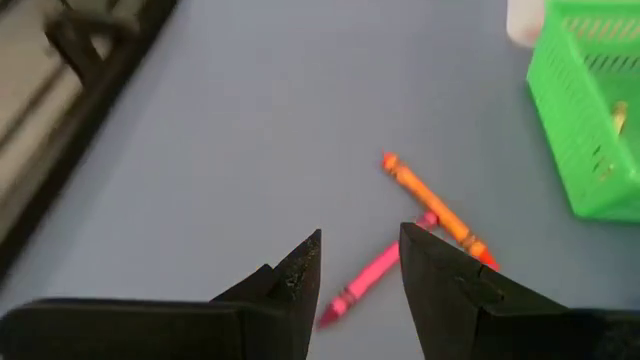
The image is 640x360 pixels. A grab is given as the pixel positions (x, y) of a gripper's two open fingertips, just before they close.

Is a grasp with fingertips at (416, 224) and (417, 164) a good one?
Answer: No

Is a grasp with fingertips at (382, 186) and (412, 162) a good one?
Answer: Yes

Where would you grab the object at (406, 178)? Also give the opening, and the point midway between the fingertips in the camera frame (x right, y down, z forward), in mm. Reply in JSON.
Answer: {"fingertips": [[394, 211], [438, 176]], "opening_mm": 40, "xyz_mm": [59, 6, 201]}

